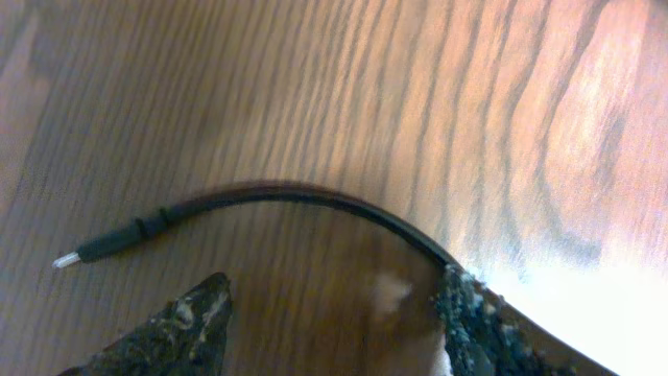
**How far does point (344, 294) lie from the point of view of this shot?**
10.1 cm.

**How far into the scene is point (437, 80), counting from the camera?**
10.7 cm.

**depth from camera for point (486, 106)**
10.5 cm.

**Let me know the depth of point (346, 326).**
10.0 cm.

